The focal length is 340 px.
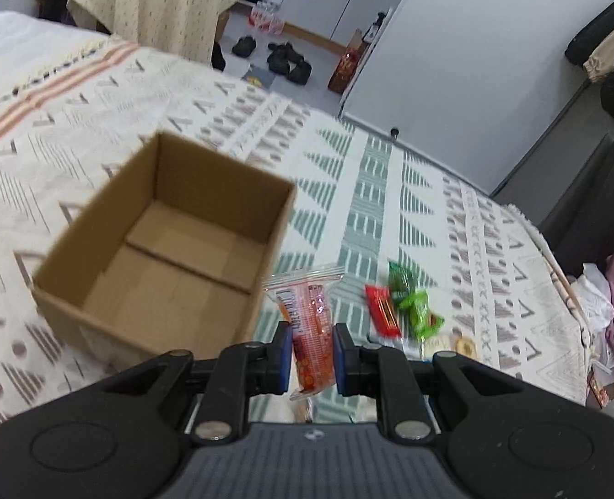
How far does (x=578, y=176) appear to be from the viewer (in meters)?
0.613

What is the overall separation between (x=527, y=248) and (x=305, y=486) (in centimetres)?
72.7

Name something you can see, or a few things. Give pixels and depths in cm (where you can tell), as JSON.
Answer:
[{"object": "cloth-covered bed", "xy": [385, 201], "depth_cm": 53.6}, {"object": "floor", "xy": [261, 60], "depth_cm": 178.3}, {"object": "orange-red snack packet", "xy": [310, 329], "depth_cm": 14.7}, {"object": "dark cabinet", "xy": [610, 201]}]

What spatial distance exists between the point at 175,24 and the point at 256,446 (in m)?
0.943

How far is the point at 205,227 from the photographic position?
35.8 centimetres

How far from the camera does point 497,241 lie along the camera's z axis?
1.924ft

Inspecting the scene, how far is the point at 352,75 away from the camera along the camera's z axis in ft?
5.637

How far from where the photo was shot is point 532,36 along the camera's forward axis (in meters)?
1.022

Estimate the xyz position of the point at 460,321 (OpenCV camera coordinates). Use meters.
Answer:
(0.211, 0.099, 0.429)

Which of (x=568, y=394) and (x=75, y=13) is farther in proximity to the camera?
(x=75, y=13)

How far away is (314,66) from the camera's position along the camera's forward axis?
78.45 inches

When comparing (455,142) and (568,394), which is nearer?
(568,394)

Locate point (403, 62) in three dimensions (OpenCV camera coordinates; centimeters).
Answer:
(43.1, -84.3, 132.9)

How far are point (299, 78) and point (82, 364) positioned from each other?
5.961 ft

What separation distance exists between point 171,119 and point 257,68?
1451mm

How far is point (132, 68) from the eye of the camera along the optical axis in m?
0.538

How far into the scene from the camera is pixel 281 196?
32.2 centimetres

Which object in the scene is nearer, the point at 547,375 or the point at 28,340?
the point at 28,340
